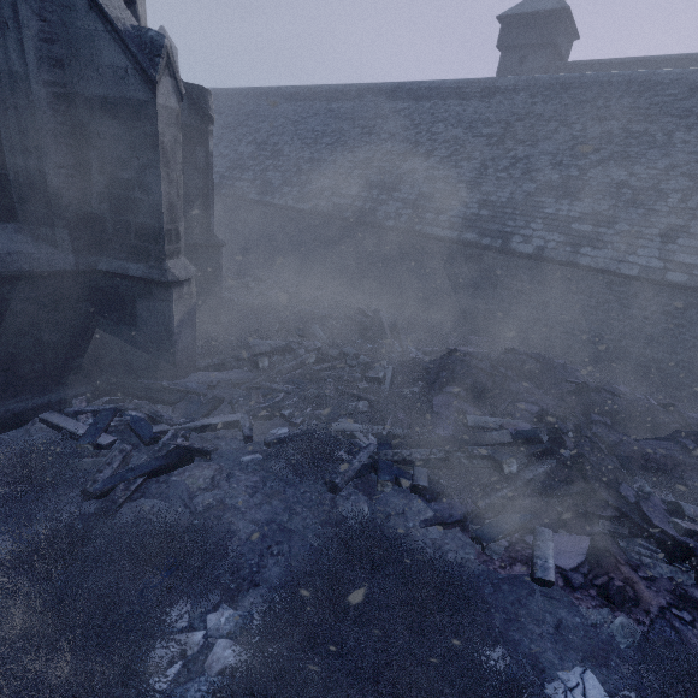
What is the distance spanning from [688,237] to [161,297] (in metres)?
12.4

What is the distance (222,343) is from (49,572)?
6.06 m

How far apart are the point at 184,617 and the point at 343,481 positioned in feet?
7.72

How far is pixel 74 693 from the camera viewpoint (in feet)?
8.86

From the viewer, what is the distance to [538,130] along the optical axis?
13813 millimetres

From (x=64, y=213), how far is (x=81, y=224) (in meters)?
0.25

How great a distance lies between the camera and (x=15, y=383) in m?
5.74

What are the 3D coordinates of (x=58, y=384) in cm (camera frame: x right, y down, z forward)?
(-462, 57, 627)

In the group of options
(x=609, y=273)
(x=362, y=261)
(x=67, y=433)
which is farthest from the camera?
(x=362, y=261)

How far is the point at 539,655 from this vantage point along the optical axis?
144 inches

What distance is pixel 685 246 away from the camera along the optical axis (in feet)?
31.5

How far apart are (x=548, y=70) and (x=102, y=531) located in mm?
33079

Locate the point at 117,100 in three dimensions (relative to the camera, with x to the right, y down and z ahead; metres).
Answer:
(-3.07, -3.30, 5.22)

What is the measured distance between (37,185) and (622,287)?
12439 millimetres

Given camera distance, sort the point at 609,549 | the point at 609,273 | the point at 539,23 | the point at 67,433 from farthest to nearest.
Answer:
1. the point at 539,23
2. the point at 609,273
3. the point at 67,433
4. the point at 609,549

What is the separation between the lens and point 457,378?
25.6 feet

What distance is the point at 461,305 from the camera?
1297 centimetres

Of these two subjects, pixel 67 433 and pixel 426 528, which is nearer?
pixel 426 528

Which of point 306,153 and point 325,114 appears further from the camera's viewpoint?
point 325,114

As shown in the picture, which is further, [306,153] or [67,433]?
[306,153]

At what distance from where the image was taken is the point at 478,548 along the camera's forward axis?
4740mm

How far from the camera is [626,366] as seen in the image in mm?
10381

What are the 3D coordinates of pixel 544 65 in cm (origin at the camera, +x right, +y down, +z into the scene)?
(1251, -1810, 2429)
